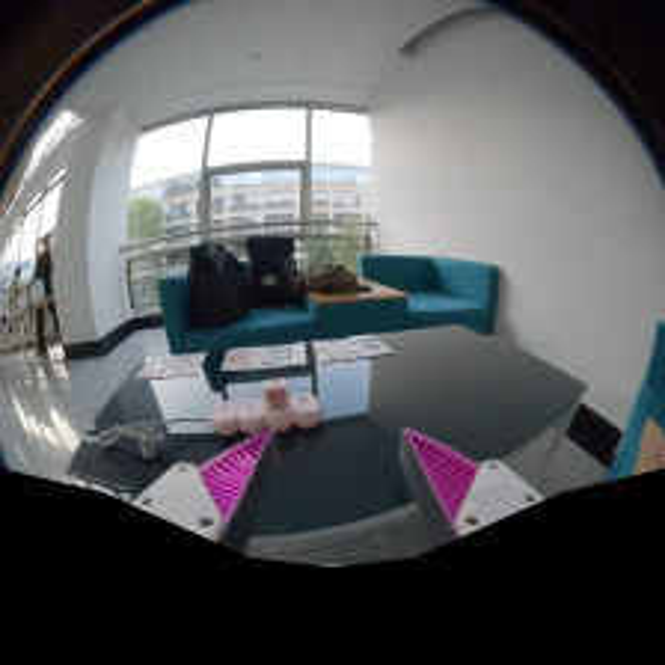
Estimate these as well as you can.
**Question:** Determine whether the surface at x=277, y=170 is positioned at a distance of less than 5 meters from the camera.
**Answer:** Yep.

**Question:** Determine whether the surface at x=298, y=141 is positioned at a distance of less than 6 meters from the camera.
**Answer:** Yep.

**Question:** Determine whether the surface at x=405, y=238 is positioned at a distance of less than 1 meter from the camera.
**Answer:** Nope.

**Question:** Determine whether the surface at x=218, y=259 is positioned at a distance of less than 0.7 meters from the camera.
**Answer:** Nope.

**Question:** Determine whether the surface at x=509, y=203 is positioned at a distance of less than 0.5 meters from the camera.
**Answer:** Nope.

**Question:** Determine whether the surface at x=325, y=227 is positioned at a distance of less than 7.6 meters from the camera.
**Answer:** Yep.

